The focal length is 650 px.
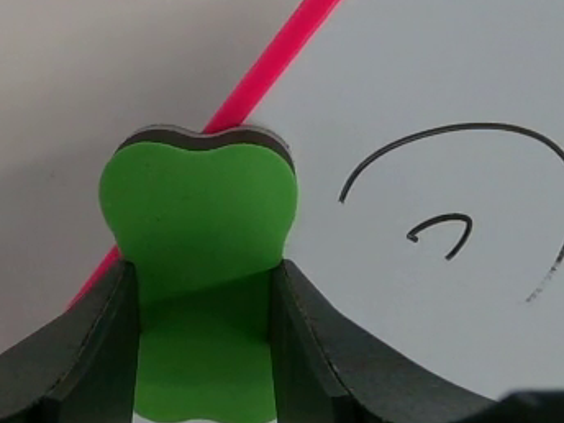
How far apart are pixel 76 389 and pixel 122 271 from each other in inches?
2.19

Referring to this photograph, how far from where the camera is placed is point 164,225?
13.6cm

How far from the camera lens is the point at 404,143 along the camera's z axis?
15.0 cm

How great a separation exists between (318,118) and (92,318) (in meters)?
0.070

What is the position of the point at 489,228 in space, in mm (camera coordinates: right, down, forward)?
(49, 4, 160)

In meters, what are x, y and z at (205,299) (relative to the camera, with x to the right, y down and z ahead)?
(-0.017, 0.020, 0.144)

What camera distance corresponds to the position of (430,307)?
0.552 feet

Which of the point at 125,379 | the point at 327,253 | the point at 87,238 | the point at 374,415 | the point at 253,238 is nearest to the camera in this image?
the point at 374,415

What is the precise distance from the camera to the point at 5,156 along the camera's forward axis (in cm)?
23.4

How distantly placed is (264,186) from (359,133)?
0.097 ft

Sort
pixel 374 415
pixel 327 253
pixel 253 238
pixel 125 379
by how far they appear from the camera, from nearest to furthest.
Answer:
pixel 374 415 < pixel 125 379 < pixel 253 238 < pixel 327 253

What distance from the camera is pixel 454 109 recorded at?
147 millimetres

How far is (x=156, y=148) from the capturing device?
128 millimetres

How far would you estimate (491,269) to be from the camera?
0.165 m

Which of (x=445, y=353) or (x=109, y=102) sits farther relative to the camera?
(x=109, y=102)

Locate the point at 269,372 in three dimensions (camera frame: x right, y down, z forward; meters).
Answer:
(-0.003, 0.038, 0.153)

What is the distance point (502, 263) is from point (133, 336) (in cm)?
9.2

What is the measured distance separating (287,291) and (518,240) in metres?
0.069

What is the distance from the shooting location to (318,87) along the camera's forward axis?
144 millimetres

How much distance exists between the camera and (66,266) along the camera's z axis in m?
0.238

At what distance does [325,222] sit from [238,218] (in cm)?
3.0

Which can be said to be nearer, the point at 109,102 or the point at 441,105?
the point at 441,105
